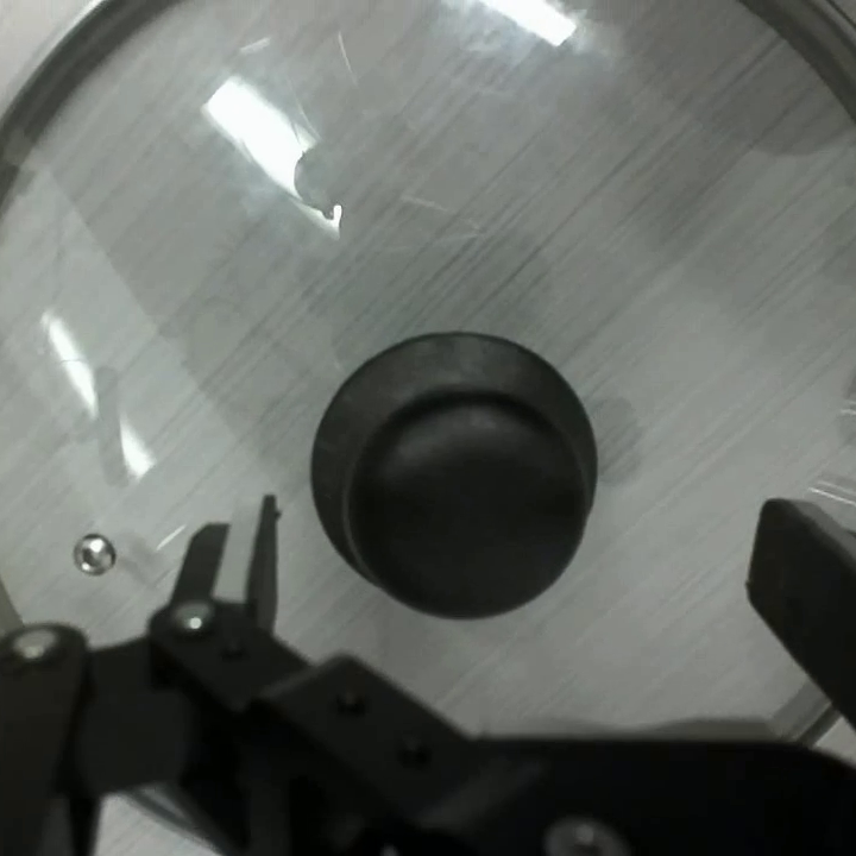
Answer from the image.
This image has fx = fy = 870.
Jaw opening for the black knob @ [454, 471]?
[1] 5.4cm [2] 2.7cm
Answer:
1
